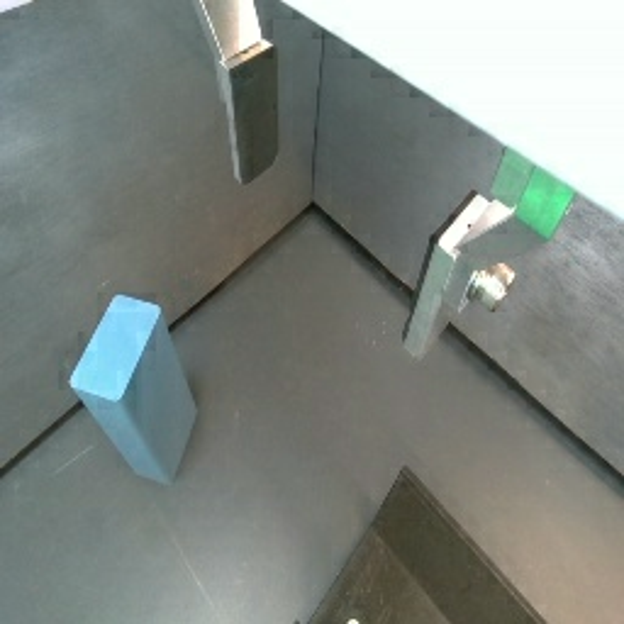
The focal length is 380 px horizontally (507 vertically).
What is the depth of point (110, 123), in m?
0.31
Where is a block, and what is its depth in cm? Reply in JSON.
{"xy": [130, 379], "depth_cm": 20.7}
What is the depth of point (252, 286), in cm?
36.8
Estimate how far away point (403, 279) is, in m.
0.36
